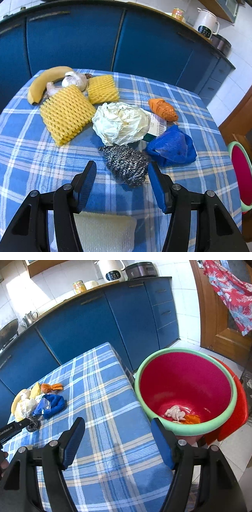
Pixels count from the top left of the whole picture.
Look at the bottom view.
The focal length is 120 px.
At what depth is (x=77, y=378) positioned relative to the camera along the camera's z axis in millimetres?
322

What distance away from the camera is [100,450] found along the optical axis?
0.169 metres

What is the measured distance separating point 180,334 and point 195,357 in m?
1.171

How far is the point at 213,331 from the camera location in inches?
32.40

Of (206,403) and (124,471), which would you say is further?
(206,403)

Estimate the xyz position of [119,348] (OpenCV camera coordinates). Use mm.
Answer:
(-45, -285, 864)

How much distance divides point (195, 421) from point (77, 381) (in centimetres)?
41.8

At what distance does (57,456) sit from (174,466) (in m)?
0.080

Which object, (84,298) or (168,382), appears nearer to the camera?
(168,382)

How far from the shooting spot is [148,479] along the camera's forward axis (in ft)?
0.392

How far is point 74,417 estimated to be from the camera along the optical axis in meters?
0.230

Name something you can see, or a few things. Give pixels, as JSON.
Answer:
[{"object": "wooden door", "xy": [222, 318]}]

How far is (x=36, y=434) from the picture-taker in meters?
0.227

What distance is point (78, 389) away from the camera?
0.292 meters

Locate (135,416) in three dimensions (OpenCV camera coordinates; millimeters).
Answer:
(16, 52, 195)

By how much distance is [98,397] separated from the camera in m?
0.251

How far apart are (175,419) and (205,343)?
106.8 centimetres

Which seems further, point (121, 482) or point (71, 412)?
point (71, 412)
